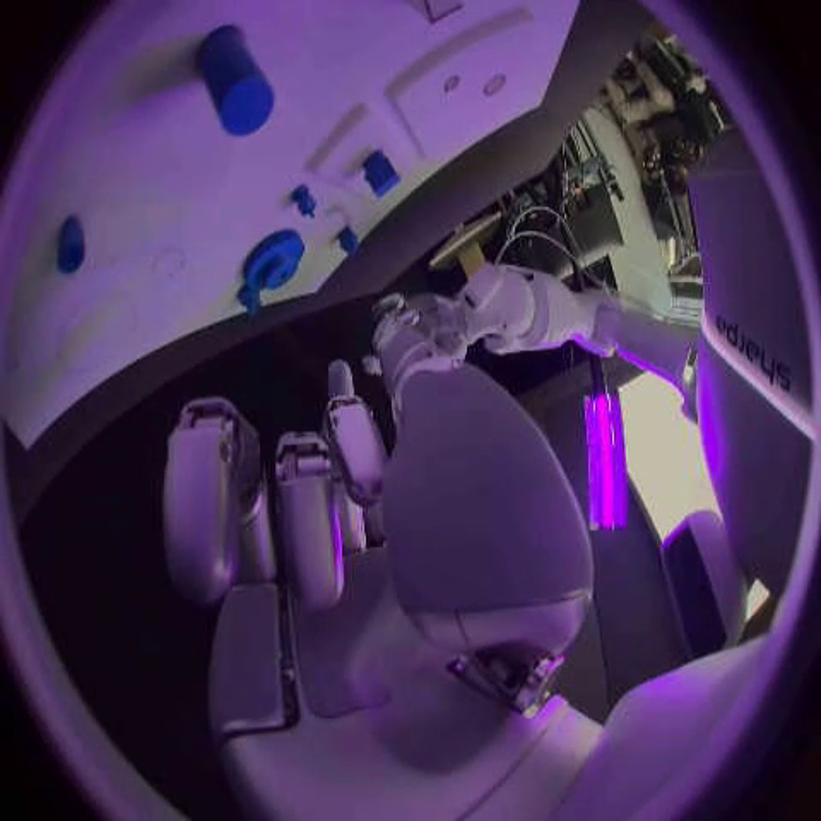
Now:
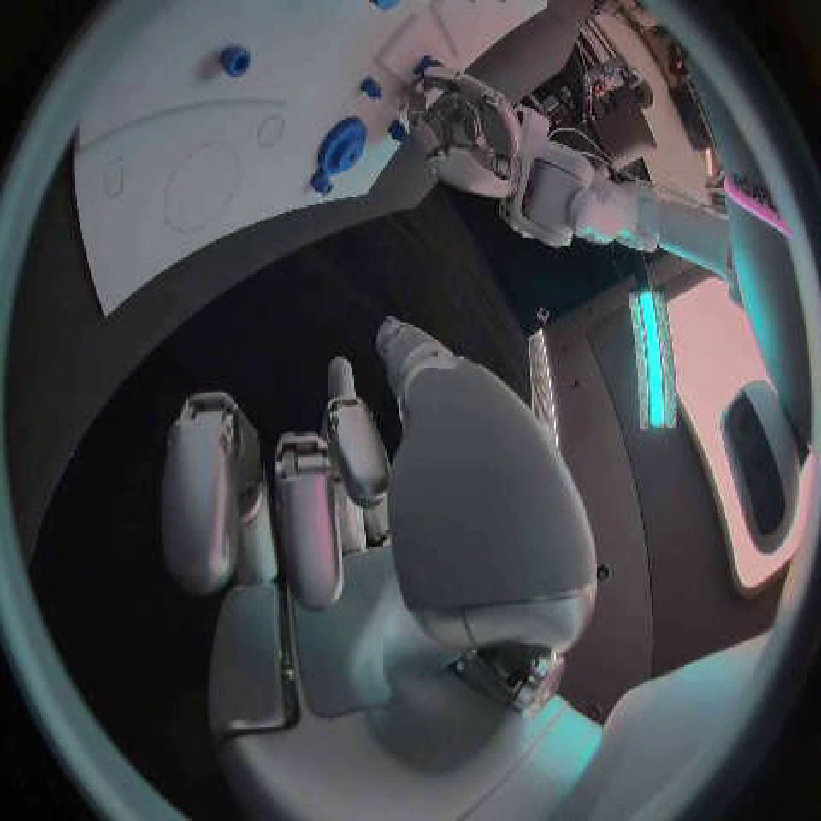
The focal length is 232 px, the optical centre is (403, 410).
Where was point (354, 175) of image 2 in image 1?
[294, 281]
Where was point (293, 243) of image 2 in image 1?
[226, 344]
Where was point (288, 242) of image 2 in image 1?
[219, 343]
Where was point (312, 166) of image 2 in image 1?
[236, 280]
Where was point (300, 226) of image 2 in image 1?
[233, 328]
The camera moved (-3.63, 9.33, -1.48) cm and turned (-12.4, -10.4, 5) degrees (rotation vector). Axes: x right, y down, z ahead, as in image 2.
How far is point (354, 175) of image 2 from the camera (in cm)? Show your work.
Same point in image 1: (294, 281)
Lens distortion: too large to triangulate
Estimated depth ≈ 26.4 cm
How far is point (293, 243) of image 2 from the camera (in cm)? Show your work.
Same point in image 1: (226, 344)
Lens distortion: too large to triangulate
Estimated depth ≈ 30.4 cm
